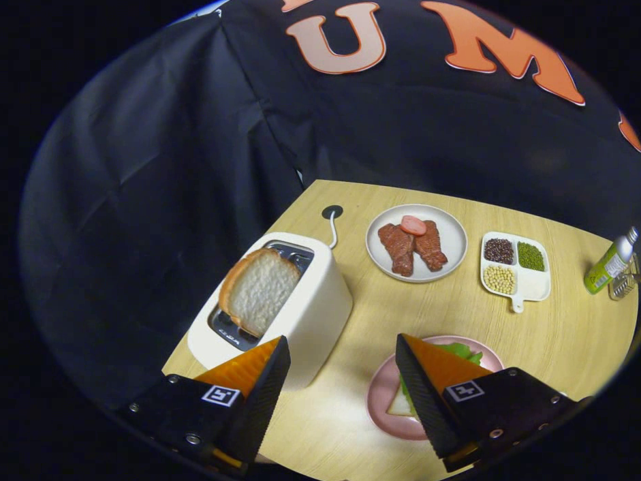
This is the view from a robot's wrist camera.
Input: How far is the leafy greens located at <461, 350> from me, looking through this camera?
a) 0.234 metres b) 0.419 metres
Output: a) 0.234 metres
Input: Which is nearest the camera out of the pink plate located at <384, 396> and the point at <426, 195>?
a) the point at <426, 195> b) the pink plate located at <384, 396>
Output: b) the pink plate located at <384, 396>
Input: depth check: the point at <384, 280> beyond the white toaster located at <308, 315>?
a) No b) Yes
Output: b) Yes
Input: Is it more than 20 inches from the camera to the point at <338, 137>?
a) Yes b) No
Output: a) Yes
